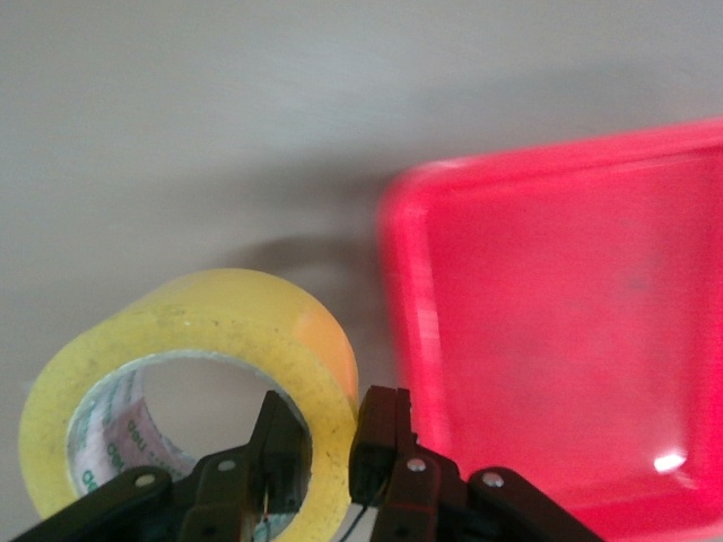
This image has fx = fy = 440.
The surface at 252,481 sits 105 mm from the camera.
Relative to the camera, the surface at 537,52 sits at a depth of 269 mm.
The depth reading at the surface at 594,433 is 354 mm.
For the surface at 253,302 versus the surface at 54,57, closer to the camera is the surface at 253,302.
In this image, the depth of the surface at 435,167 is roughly 281 mm.
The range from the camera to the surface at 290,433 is 124 mm.
